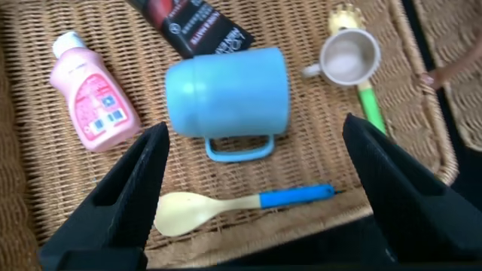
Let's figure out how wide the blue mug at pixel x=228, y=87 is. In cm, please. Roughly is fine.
Approximately 10 centimetres.
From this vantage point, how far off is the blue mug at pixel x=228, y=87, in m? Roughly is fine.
Looks like 0.19 metres.
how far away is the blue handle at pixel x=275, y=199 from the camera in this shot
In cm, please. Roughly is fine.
24 centimetres, roughly.
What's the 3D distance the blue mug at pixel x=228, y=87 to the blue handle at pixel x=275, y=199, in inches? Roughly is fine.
It comes to 5 inches.
